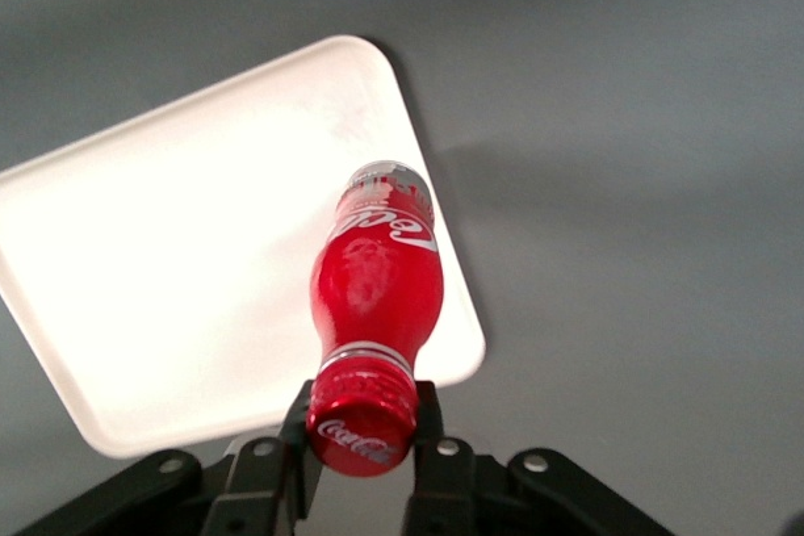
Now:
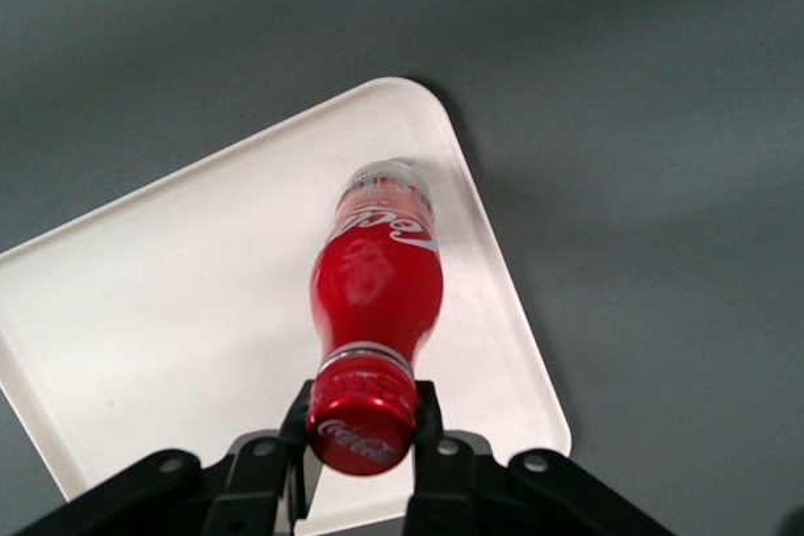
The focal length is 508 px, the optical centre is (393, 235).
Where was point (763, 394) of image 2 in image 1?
[637, 315]
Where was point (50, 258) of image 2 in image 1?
[46, 179]
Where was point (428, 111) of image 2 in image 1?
[380, 68]
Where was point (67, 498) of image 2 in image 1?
[58, 391]
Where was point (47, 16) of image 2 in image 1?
out of view
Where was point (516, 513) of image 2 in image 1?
on the gripper
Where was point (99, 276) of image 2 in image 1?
[90, 197]
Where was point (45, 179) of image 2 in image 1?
[43, 108]
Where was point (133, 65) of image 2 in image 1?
[125, 10]
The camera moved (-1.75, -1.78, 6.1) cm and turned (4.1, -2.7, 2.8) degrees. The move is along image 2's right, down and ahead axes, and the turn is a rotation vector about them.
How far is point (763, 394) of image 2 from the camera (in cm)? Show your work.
Match in image 1: (637, 315)
Lens distortion: small
With the camera's turn undone = (637, 315) rotated by (-4.1, 2.7, -2.8) degrees = (675, 342)
Disparity in x = 675 - 763 = -88 px
Pixels from centre = 675 - 393 = 282 px
Depth = (focal length × move right - pixels from centre × move ahead) / disparity = (508 × (-1.75) - 282 × 6.1) / (-88) = (-889 - 1720.2) / (-88) = -2609.2 / (-88) = 29.6 cm
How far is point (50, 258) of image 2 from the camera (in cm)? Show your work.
Match in image 1: (46, 179)
Lens distortion: small
With the camera's turn undone = (46, 179) rotated by (-4.1, 2.7, -2.8) degrees = (80, 233)
Disparity in x = 80 - 50 = 30 px
Pixels from centre = 80 - 393 = -313 px
Depth = (focal length × move right - pixels from centre × move ahead) / disparity = (508 × (-1.75) - (-313) × 6.1) / 30 = (-889 - (-1909.3)) / 30 = 1020.3 / 30 = 34.0 cm
